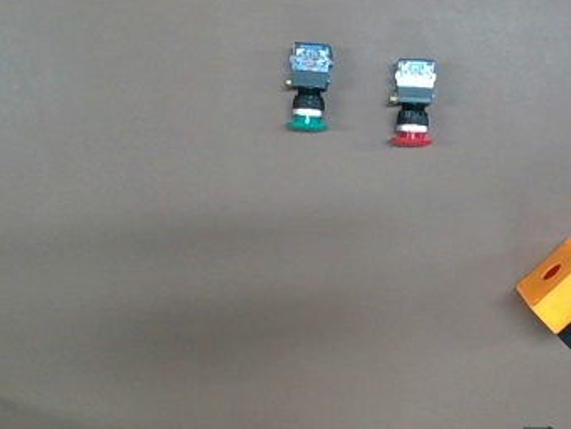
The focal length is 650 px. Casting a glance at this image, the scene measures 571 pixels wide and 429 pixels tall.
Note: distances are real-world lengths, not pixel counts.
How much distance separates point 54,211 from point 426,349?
397 millimetres

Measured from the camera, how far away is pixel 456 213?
61.9 cm

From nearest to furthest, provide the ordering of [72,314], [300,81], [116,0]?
[300,81], [116,0], [72,314]

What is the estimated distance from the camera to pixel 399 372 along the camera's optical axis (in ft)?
2.149

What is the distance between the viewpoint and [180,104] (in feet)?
2.112

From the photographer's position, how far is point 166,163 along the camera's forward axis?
65.6cm

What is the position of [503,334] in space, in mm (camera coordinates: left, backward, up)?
(-219, -632, -121)

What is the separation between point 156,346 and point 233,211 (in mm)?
163

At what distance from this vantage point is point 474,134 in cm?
60.4

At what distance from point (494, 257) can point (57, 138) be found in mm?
445

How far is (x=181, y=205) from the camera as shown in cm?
66.0

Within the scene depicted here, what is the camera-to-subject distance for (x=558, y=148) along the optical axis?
0.594 m

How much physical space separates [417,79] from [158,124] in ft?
0.836

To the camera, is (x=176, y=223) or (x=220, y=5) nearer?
(x=220, y=5)

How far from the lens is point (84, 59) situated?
651 mm

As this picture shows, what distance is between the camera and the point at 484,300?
0.629 metres

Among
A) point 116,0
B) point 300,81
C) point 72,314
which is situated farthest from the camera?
point 72,314

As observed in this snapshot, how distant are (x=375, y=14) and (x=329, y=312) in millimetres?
295

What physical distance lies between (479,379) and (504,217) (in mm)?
170

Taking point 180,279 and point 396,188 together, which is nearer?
point 396,188

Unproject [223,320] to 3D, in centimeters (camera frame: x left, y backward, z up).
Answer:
(6.1, -67.4, -10.8)

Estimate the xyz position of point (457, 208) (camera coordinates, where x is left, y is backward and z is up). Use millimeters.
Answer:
(-169, -618, 6)
